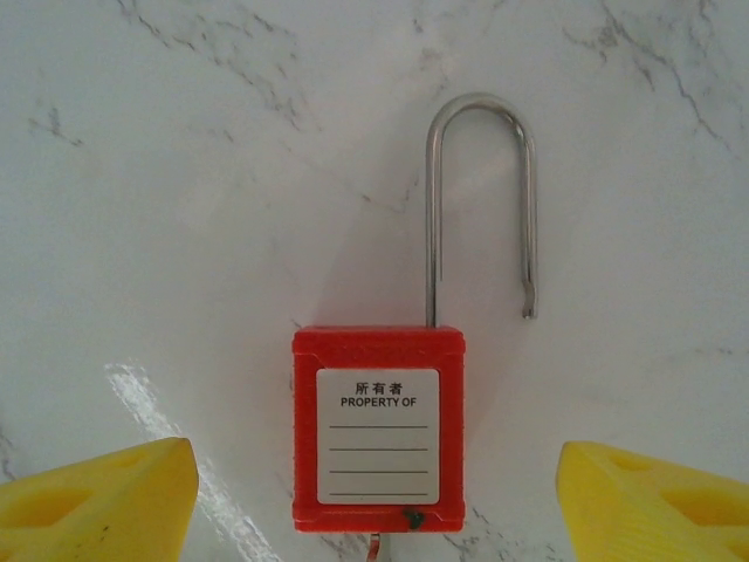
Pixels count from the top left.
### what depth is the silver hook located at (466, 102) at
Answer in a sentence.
As far as I can tell, the silver hook located at (466, 102) is 121 millimetres from the camera.

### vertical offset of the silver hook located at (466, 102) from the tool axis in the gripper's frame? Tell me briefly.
You'd move 65 millimetres up.

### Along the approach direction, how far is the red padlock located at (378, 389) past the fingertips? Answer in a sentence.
The fingertips would draw even with the red padlock located at (378, 389) after a forward move of 14 millimetres.

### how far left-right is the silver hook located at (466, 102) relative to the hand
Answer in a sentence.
Measured left/right from the fingertips, the silver hook located at (466, 102) sits 23 millimetres to the right.

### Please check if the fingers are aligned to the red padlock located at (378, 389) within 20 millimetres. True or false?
true

